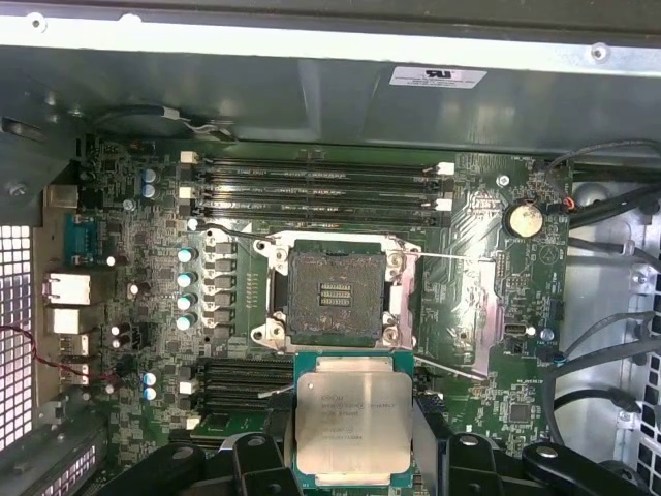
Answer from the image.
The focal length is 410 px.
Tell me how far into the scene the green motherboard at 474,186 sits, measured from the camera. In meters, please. 0.251
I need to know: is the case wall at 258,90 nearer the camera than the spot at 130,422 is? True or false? True.
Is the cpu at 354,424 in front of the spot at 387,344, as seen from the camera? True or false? True.
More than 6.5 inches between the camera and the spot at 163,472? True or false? False.
